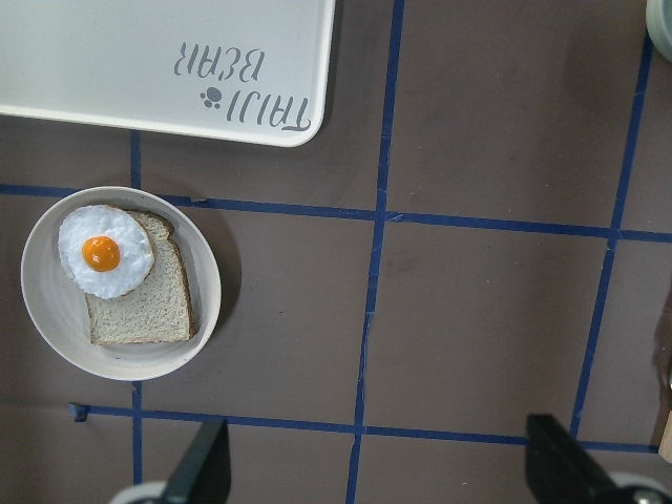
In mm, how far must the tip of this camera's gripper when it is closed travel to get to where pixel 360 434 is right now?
408

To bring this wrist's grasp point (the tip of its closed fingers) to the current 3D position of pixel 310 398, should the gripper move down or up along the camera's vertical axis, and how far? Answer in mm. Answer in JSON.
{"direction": "down", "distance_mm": 102}

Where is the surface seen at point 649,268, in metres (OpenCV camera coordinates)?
(0.320, 0.017, 0.500)

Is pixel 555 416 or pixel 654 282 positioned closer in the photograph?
pixel 654 282

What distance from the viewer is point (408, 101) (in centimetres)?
46.8

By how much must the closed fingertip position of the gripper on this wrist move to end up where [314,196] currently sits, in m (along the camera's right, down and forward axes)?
(-0.035, -0.113, 0.327)

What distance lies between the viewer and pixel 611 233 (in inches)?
19.41

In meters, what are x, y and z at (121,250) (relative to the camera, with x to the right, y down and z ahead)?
(-0.209, -0.002, 0.470)

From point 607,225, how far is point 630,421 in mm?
225

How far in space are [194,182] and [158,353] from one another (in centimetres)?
18.4

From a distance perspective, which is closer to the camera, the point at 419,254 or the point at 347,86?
the point at 347,86

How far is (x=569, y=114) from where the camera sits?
0.47 meters

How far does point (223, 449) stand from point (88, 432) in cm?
49.6

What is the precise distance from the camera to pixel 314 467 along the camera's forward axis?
55.1 cm

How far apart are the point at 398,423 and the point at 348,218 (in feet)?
0.77

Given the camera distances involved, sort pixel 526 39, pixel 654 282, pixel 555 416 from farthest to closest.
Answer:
pixel 555 416 > pixel 654 282 > pixel 526 39

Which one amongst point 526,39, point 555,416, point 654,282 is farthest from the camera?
point 555,416

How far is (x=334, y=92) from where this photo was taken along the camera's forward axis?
46.7 centimetres

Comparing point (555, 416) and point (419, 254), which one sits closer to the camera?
point (419, 254)

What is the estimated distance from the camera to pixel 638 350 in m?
0.52

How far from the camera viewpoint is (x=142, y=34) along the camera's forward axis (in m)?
0.46

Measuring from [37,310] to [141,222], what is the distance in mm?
142

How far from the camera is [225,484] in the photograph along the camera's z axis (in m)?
0.14

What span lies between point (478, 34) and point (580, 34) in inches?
3.75

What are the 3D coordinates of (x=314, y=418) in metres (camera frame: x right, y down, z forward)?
(-0.026, 0.183, 0.538)

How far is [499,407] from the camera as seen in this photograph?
53.4 centimetres

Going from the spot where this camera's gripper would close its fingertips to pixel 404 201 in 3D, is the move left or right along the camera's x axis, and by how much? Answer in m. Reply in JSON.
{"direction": "right", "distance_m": 0.055}
